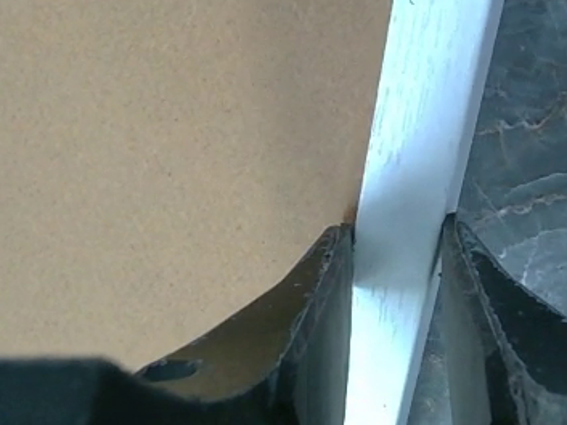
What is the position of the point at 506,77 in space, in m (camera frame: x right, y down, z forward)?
(0.049, -0.029, 0.145)

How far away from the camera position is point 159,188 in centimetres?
18.3

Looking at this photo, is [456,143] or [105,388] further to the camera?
[456,143]

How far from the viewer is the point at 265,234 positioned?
0.589 ft

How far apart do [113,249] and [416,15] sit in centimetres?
10.2

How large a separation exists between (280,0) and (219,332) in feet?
0.294

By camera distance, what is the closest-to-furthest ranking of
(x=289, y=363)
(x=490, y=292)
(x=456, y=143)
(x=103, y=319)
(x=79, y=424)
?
(x=79, y=424)
(x=289, y=363)
(x=490, y=292)
(x=456, y=143)
(x=103, y=319)

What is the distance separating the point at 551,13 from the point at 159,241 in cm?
11.3

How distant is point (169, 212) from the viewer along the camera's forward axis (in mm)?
185

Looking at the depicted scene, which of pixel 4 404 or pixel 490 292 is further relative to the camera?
pixel 490 292

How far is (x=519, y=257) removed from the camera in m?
0.161

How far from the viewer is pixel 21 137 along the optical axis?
0.190 metres

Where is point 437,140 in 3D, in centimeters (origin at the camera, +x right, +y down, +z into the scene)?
(3.4, -1.6, 15.1)

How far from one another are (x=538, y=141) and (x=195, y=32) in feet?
0.272

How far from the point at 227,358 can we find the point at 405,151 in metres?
0.089

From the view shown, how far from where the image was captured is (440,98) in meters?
0.147

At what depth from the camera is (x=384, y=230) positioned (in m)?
0.166

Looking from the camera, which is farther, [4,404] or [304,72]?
[304,72]

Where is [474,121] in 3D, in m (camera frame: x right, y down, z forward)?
(0.042, -0.020, 0.147)

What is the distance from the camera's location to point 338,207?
0.172 meters

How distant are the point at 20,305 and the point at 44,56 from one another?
0.073 m

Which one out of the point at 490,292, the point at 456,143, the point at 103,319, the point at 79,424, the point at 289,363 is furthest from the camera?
the point at 103,319

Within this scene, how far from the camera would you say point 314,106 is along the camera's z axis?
0.536 ft
